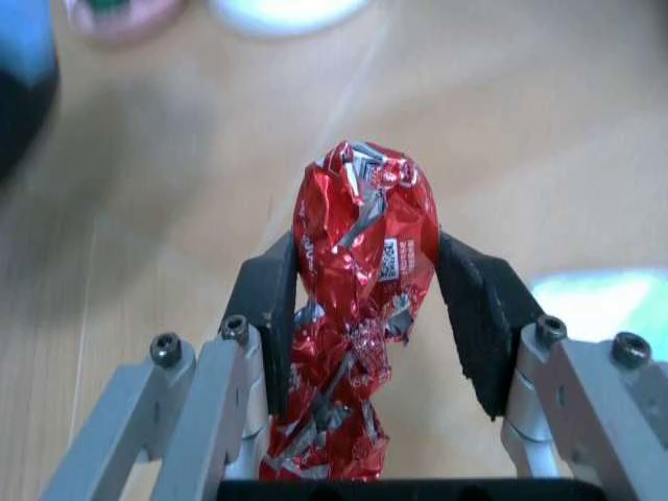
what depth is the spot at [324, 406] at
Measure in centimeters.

13.4 cm.

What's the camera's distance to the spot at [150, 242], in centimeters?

38.5 cm.

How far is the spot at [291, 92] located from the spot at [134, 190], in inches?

9.2 in.

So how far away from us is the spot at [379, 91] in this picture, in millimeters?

457 mm.

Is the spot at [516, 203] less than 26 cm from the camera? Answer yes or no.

No.

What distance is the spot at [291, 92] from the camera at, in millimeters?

481 mm.

